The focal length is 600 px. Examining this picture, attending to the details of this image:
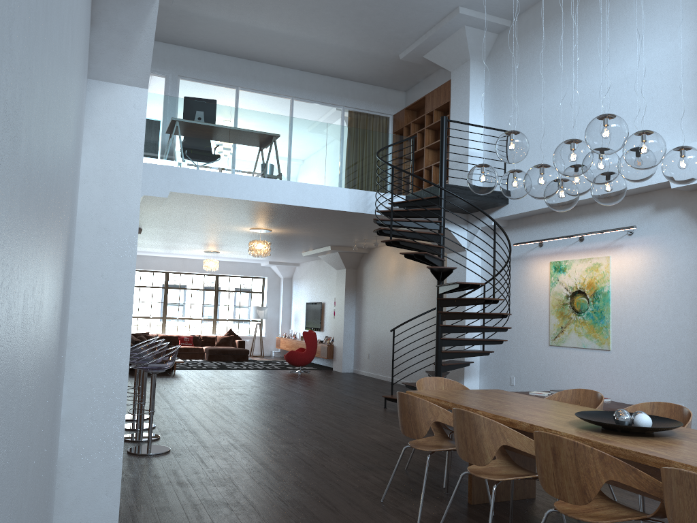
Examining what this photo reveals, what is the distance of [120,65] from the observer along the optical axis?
10.2ft

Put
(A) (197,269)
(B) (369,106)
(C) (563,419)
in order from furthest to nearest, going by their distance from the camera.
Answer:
1. (A) (197,269)
2. (B) (369,106)
3. (C) (563,419)

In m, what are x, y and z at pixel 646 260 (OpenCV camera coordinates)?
(3.58, -0.01, 7.23)

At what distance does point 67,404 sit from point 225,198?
19.5ft

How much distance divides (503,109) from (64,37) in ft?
31.4

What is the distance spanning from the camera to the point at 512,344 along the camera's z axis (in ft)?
30.8

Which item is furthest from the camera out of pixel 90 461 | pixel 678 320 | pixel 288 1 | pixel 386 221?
pixel 288 1

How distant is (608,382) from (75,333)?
6.66 meters

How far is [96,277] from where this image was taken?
3.08m

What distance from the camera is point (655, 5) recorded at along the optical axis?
7.38 metres

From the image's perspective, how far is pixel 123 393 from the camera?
3.09 metres

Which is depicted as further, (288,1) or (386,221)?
(288,1)

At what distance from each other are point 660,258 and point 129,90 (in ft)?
20.4

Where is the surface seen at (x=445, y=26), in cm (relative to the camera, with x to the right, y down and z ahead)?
(162, -393, 1009)

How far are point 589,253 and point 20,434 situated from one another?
807 cm

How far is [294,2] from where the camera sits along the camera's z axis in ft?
31.7

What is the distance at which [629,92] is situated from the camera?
25.1 feet

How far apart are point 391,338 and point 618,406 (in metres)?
6.55

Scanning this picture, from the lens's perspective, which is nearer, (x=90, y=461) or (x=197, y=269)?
(x=90, y=461)

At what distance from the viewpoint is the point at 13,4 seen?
1.78ft

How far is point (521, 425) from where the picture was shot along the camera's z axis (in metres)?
3.78

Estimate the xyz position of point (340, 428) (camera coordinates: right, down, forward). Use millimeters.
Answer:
(-96, 2044, 7414)
